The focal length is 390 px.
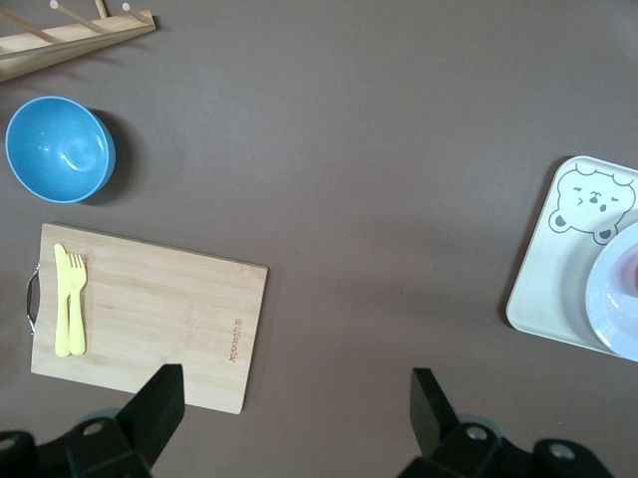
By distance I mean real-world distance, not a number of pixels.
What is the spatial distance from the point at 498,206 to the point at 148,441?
1.774 feet

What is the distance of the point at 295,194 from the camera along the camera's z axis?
1.798 ft

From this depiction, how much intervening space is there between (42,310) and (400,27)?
0.650m

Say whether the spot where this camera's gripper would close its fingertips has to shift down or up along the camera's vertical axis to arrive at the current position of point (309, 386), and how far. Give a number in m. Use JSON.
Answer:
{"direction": "down", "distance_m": 0.159}

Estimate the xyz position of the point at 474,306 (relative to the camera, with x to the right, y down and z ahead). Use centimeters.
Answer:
(22.6, 9.4, 57.3)

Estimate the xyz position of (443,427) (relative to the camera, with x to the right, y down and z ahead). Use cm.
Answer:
(3.6, 5.5, 11.4)

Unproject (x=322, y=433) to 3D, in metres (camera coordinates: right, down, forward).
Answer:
(0.001, 0.301, 0.607)

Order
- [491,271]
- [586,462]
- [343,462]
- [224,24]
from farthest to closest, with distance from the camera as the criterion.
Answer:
[343,462] → [491,271] → [224,24] → [586,462]

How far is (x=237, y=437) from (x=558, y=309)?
53.0cm

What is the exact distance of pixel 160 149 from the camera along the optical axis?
1.769ft

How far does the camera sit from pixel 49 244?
55.0cm

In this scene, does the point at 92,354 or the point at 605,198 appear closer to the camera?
the point at 605,198

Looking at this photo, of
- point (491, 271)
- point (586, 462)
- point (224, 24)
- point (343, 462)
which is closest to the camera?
point (586, 462)

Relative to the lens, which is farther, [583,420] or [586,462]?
[583,420]

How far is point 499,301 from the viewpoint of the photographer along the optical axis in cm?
57.2

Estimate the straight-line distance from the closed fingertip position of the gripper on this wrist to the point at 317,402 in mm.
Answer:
473

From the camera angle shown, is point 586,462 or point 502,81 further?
point 502,81

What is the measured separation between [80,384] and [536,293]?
2.327 ft

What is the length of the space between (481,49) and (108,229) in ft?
1.902

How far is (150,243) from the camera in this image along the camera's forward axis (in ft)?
1.813

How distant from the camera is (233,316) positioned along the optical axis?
0.564m

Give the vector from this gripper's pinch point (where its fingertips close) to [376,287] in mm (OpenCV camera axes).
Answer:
(90, 3, 405)

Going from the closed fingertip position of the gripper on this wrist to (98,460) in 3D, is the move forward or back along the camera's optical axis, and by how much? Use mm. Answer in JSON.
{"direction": "back", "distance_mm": 76}

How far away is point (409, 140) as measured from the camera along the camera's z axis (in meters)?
0.535

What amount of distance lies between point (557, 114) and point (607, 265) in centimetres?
22.5

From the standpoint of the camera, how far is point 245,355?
575 millimetres

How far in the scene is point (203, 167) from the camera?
1.781 feet
